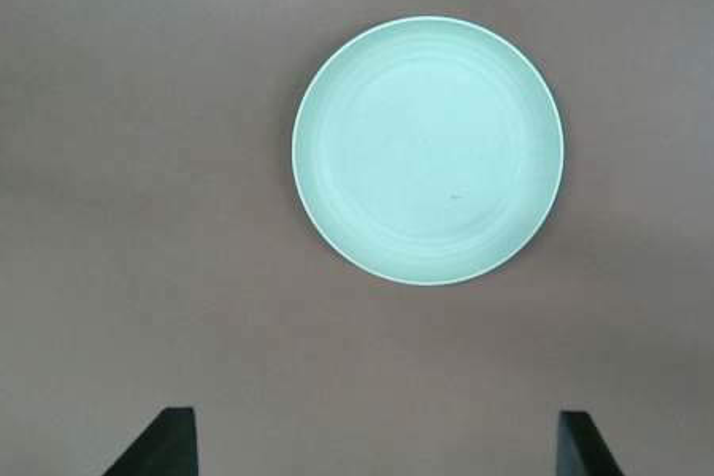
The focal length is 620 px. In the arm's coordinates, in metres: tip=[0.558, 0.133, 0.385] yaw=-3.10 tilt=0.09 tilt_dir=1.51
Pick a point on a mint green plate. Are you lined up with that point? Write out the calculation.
Mint green plate: at (427, 149)
Spot straight below the gripper: (410, 181)
Offset right in the picture ≈ 0.015 m
Offset up in the picture ≈ 0.026 m
Picture right, in the arm's axes = (cos(yaw), sin(yaw)) = (cos(-3.10), sin(-3.10)) = (-0.999, -0.042)
Picture up, in the arm's axes = (-sin(yaw), cos(yaw)) = (0.042, -0.999)
Move = offset right · picture right + offset up · picture up = 0.015 · (-0.999, -0.042) + 0.026 · (0.042, -0.999) = (-0.014, -0.027) m
New position = tip + move = (0.558, 0.133) + (-0.014, -0.027) = (0.544, 0.106) m
Distance to move = √((-0.014)² + (-0.027)²) = 0.030 m
Lined up (within 0.02 m)? 0.030 ≥ 0.02, so no
